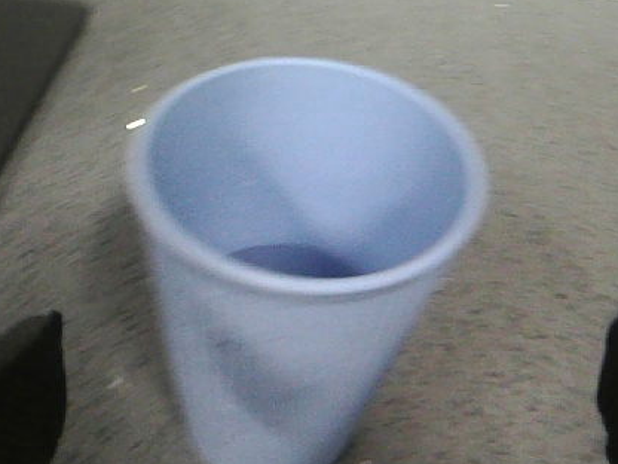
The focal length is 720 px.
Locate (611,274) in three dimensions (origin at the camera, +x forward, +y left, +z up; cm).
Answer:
(31.1, -13.0, -1.8)

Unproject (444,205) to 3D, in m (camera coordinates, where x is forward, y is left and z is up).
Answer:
(0.182, -0.034, 0.007)

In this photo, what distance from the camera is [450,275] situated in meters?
0.299

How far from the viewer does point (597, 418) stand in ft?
0.850

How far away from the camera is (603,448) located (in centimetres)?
25.1

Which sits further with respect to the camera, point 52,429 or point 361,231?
point 361,231

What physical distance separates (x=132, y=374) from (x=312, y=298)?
127 mm

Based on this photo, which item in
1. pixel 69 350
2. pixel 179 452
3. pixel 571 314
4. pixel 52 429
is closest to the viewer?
pixel 52 429

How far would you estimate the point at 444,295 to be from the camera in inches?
11.47

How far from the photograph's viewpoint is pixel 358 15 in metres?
0.439

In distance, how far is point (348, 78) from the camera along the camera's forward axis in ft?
0.663

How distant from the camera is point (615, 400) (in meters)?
0.114

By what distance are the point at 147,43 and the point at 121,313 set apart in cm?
18.0

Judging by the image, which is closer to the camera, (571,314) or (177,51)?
(571,314)

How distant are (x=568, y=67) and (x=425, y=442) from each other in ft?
0.909

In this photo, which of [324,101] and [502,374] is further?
[502,374]

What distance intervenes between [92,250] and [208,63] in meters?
0.141

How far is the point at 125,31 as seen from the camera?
0.396m

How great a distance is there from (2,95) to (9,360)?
0.273m

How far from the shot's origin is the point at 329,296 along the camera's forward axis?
146 millimetres

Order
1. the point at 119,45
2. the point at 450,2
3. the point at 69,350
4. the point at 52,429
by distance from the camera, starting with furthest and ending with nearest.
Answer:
the point at 450,2 → the point at 119,45 → the point at 69,350 → the point at 52,429

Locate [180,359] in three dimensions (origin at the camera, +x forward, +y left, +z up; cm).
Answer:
(19.6, 3.3, -3.3)

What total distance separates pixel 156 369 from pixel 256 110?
99 millimetres
